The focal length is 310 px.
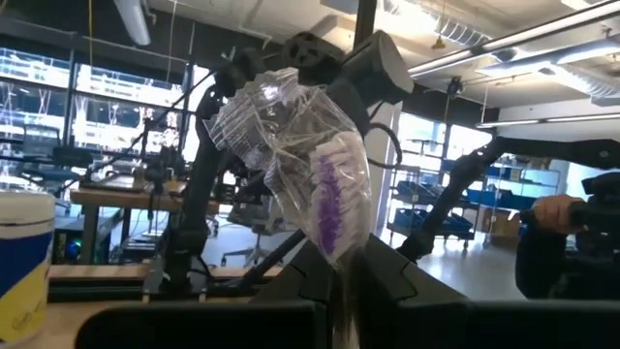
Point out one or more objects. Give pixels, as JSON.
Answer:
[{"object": "wrapped toothbrush", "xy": [310, 174]}]

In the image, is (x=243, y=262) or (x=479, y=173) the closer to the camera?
(x=479, y=173)

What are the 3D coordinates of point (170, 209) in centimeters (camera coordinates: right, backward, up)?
(-82.3, -181.4, -18.8)

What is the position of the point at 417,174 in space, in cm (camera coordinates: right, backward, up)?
(180.4, -538.7, 4.3)

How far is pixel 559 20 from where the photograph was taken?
236.8 centimetres

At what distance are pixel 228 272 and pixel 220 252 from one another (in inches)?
107.06

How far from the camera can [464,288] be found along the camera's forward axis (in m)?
3.425

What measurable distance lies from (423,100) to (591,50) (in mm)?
2417

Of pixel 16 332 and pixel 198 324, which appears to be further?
pixel 16 332

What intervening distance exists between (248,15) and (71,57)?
7.140 feet

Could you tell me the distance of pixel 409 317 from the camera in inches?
2.09

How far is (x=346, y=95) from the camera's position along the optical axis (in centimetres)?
29.8

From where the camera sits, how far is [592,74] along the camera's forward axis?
396.0 cm

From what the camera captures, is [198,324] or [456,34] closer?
[198,324]

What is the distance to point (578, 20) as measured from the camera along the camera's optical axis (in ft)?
7.480

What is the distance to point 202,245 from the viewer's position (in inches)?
26.09

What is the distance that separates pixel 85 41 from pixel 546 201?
478.6 centimetres

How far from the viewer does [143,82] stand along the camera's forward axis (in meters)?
4.010
